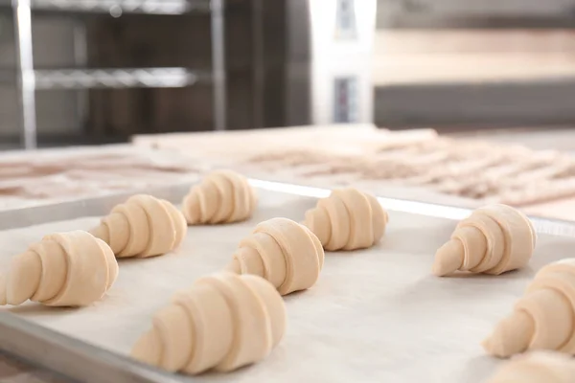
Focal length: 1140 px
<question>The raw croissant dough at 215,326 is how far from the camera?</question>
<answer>64.4 centimeters</answer>
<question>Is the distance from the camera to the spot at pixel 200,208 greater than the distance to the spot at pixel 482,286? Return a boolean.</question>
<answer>True</answer>
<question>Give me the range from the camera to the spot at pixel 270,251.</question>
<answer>73.0 centimeters</answer>
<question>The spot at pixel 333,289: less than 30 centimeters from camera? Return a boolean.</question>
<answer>False</answer>
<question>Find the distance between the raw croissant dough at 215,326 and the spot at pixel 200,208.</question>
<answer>23.6 centimeters</answer>
